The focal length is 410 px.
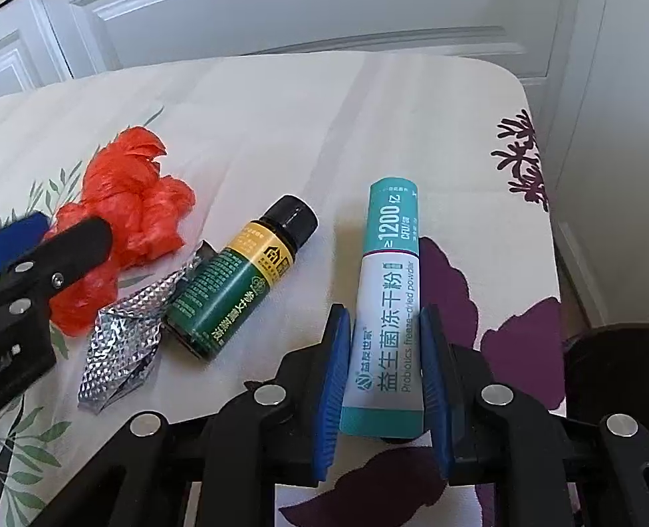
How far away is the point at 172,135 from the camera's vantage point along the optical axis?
238 millimetres

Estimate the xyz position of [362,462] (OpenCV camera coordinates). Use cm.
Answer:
(0.9, 6.1, 11.3)

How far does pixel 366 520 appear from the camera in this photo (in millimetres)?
102

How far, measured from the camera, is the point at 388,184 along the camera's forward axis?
0.475 ft

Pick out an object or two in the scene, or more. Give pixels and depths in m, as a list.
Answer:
- teal-and-white tube (389, 300): 0.123 m
- green bottle (239, 280): 0.138 m
- floral-clothed table (265, 107): 0.238 m

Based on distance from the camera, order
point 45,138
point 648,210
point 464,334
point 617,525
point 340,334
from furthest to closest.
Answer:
point 648,210
point 45,138
point 464,334
point 340,334
point 617,525

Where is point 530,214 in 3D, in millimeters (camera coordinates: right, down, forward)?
(87, -20, 158)

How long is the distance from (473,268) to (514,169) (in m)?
0.063

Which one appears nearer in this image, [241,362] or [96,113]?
[241,362]

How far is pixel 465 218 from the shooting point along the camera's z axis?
16.2 cm

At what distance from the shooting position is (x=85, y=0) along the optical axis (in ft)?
1.378

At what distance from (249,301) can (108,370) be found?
6.2 cm

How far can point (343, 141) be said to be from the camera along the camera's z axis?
0.673ft

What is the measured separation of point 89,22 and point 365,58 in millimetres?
470

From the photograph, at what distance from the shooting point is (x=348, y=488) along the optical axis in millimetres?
110

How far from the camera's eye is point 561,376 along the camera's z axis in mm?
117

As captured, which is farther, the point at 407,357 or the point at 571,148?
the point at 571,148

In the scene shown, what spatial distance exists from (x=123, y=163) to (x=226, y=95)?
0.121m
